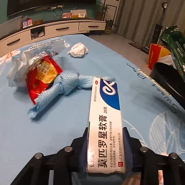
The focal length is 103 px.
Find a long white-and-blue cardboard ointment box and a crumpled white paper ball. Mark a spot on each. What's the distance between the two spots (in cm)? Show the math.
Long white-and-blue cardboard ointment box: at (104, 122), depth ≈ 11.6 cm
Crumpled white paper ball: at (78, 50), depth ≈ 22.7 cm
Offset in the image plane ≈ 17.0 cm
Depth offset = 22.7 - 11.6 = 11.1 cm
Distance = √(offset in the image plane² + depth offset²) = √(17.0² + 11.1²) = 20.3 cm
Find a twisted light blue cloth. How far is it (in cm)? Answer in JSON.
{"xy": [59, 87], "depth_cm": 14.2}
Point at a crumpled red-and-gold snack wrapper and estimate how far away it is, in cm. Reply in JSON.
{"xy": [43, 75], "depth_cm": 15.7}
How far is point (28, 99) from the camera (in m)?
0.140
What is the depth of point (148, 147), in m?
0.130
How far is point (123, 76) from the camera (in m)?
0.222
